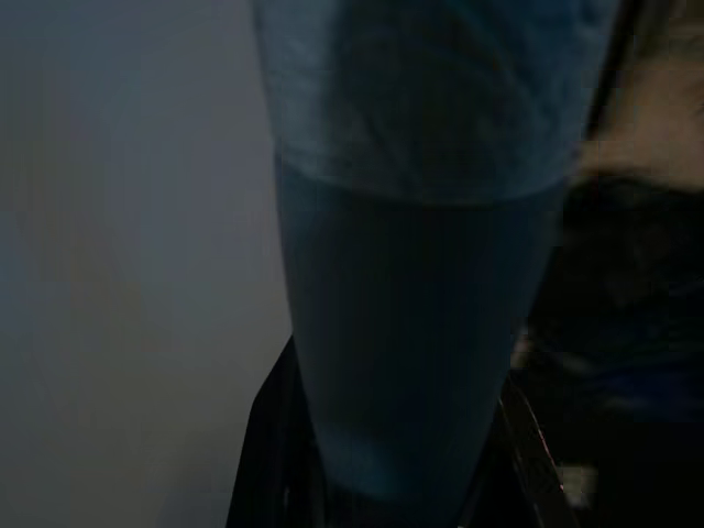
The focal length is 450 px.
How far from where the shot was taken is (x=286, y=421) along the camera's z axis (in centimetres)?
6.7

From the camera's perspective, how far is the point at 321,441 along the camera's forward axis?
6.7cm

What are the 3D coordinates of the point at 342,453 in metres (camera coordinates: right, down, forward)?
(-0.002, 0.027, 0.063)

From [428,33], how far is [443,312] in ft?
0.111

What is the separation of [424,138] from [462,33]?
0.043ft

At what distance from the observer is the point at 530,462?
0.064 m

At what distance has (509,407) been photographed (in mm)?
72

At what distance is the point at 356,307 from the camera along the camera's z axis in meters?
0.053

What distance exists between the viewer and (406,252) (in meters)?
0.051

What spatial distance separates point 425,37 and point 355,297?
0.108 ft

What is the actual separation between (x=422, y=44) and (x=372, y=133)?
0.041ft

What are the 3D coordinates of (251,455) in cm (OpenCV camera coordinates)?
(-1.5, 2.8, 6.5)

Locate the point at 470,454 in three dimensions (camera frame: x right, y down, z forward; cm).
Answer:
(1.7, 2.8, 6.5)

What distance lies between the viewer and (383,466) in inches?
2.41

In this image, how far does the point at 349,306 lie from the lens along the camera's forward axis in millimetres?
53

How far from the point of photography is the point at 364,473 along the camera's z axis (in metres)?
0.063

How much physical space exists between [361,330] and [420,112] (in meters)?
0.029
